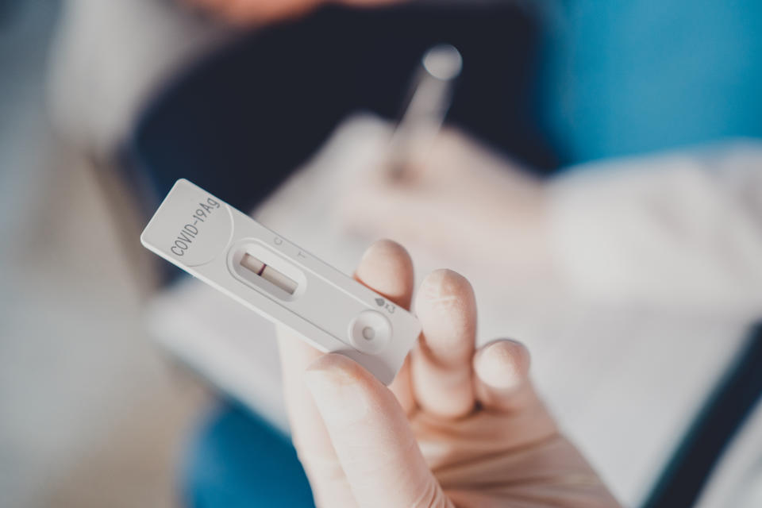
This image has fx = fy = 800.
How long is the covid-19 rapid test cassette, measured along its longest visible side?
68 mm
What's the z-distance of the covid-19 rapid test cassette from the camera?
194 mm
